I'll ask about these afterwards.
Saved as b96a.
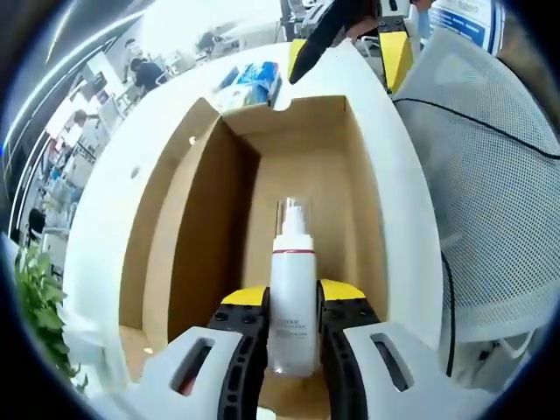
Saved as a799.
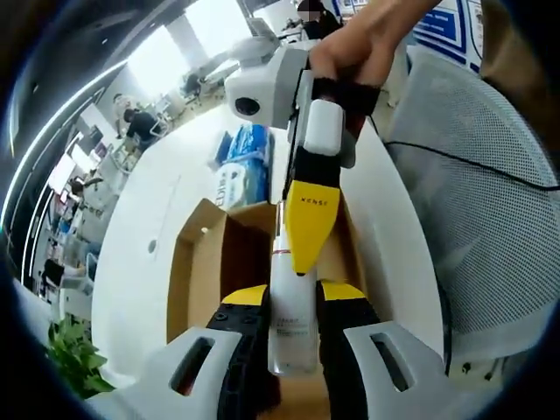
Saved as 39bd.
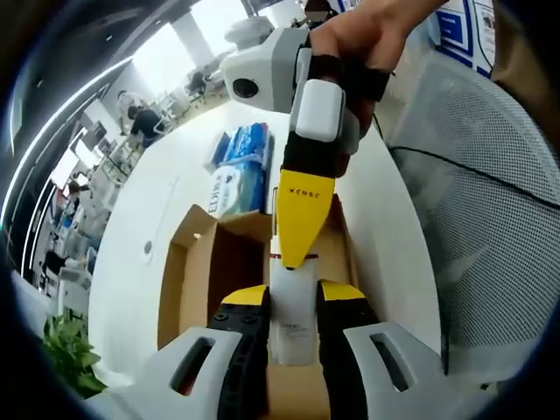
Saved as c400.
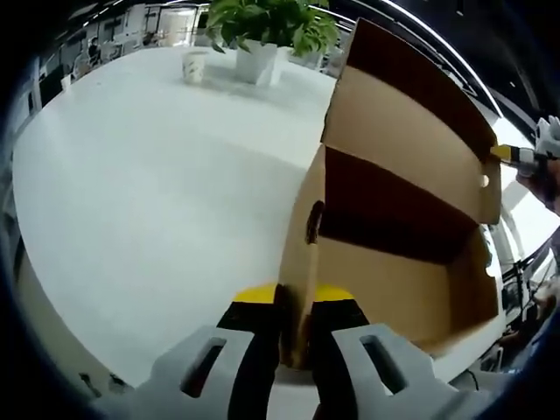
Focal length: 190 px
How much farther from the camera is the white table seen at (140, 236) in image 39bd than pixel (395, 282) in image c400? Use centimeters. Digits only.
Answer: 23.6
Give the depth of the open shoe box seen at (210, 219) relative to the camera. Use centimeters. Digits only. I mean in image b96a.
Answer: 17.8
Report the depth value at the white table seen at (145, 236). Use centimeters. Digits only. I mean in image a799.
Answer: 42.7
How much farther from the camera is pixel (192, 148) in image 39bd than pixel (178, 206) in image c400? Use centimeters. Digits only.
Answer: 42.0
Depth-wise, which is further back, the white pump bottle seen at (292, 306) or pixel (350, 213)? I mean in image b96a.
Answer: pixel (350, 213)
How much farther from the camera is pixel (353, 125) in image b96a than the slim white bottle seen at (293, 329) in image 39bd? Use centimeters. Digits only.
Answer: 8.3
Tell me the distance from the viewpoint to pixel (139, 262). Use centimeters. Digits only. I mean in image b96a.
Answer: 19.6
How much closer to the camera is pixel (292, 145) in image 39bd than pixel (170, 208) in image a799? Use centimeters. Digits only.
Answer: 36.1
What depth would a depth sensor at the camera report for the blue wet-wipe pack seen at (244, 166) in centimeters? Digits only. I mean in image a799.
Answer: 32.2
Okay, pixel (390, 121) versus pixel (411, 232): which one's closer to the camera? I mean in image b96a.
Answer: pixel (411, 232)
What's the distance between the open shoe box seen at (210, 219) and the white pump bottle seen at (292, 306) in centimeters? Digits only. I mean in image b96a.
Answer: 12.6
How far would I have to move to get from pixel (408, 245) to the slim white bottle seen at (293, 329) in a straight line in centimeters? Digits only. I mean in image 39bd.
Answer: 20.8
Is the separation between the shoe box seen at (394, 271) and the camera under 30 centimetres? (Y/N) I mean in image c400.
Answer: Y
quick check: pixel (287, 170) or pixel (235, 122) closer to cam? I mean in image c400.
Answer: pixel (287, 170)
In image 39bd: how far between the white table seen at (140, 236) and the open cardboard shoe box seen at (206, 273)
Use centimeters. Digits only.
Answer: 41.9
